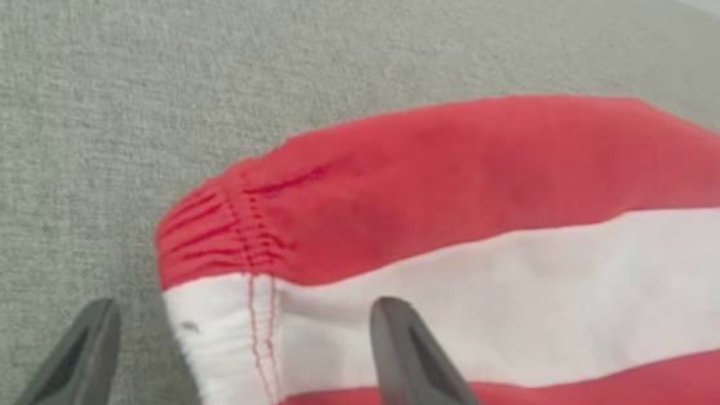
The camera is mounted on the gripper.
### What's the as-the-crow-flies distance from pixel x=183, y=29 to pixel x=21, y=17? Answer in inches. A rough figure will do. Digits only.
2

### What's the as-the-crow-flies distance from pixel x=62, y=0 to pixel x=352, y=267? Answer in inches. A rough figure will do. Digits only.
5

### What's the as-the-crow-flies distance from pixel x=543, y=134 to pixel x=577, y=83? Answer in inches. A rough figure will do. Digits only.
7

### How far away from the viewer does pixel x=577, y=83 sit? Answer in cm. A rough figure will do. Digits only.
33

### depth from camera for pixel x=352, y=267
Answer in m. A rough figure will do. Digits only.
0.13

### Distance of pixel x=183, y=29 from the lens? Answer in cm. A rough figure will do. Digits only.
20

